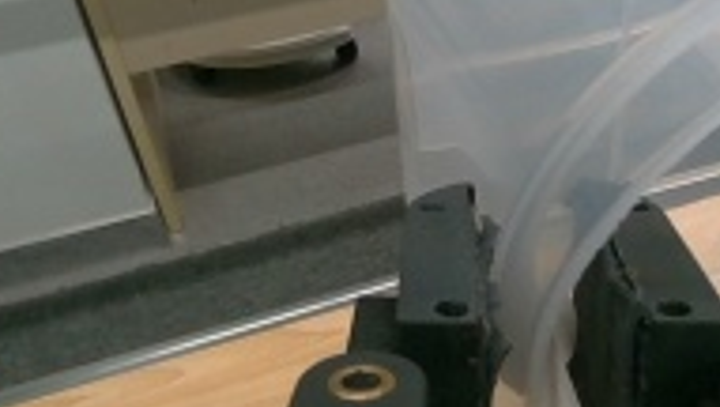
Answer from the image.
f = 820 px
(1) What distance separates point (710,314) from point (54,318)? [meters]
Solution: 1.43 metres
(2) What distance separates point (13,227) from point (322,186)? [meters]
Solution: 0.53 metres
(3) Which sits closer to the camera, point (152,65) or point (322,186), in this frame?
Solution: point (152,65)
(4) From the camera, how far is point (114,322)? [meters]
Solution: 1.37 metres
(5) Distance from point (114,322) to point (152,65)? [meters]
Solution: 0.42 metres
